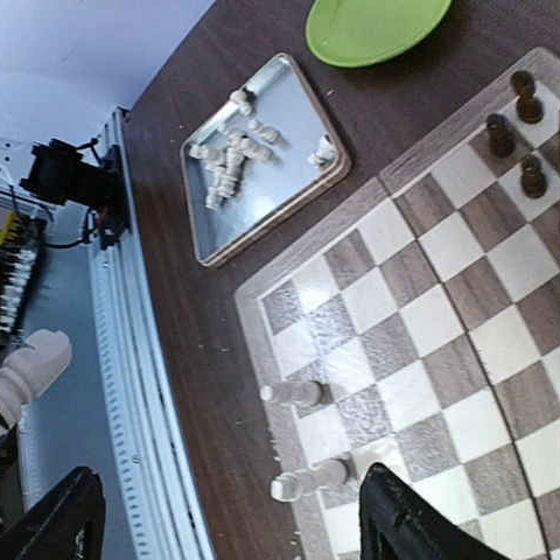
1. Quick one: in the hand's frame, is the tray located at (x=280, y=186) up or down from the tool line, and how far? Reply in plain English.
In the tool frame, the vertical correction needed to align with the tray located at (x=280, y=186) is 2.5 centimeters up.
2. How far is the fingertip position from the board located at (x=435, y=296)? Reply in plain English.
About 15.6 centimeters from the board located at (x=435, y=296).
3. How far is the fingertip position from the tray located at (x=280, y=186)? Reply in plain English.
About 27.8 centimeters from the tray located at (x=280, y=186).
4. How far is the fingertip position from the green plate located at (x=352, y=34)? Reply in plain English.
About 35.8 centimeters from the green plate located at (x=352, y=34).
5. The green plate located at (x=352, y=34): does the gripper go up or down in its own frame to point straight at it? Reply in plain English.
In the end effector's frame, the vertical direction toward the green plate located at (x=352, y=34) is up.
